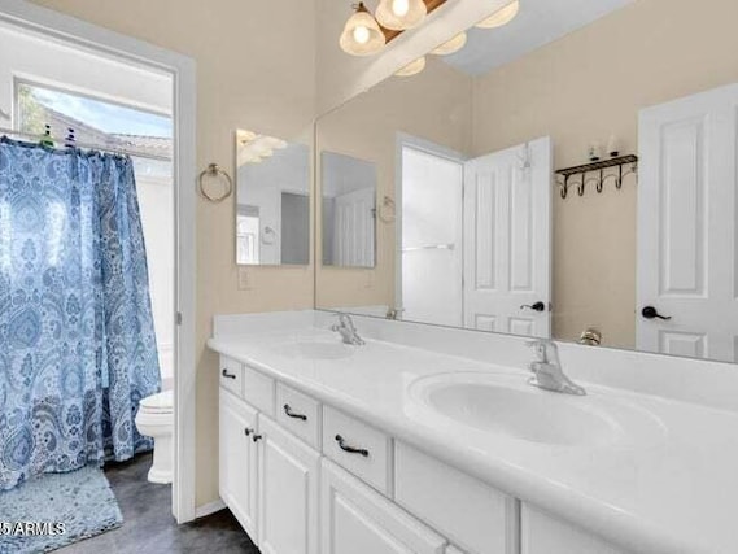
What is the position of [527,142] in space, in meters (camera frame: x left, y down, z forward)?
(-0.49, -0.42, 1.21)

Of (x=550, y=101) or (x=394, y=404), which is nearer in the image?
(x=394, y=404)

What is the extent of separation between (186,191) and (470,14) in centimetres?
130

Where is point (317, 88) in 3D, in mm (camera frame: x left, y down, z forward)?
(269, -990, 2123)

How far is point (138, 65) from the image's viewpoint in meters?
1.67

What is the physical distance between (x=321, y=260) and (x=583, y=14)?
58.2 inches

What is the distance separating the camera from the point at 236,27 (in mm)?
1875

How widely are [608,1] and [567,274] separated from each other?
0.73 metres

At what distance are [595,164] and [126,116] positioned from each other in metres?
2.97

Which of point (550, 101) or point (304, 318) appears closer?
point (550, 101)

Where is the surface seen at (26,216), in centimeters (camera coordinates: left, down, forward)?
(179, -32, 217)

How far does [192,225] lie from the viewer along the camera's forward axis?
175cm

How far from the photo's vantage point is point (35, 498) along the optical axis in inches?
77.1

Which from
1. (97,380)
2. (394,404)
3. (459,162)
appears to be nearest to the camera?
(394,404)

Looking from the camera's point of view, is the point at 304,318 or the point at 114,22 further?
the point at 304,318

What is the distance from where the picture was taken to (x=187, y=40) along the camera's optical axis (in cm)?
175

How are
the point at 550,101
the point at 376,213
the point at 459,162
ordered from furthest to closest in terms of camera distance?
the point at 376,213 → the point at 459,162 → the point at 550,101

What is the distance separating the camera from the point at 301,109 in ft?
6.85

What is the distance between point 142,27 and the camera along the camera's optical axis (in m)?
1.64

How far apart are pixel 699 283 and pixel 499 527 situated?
2.29 feet

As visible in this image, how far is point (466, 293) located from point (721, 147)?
0.78m

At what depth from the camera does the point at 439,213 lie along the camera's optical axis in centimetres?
154

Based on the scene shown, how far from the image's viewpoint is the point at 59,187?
226 cm
